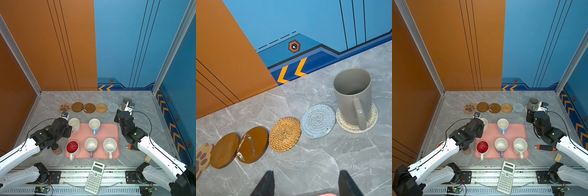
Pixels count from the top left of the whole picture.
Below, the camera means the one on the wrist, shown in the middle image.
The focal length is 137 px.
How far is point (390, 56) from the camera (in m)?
0.46
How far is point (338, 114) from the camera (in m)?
0.39
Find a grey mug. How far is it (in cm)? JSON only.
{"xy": [352, 99], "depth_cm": 27.0}
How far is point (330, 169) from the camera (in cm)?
31.4
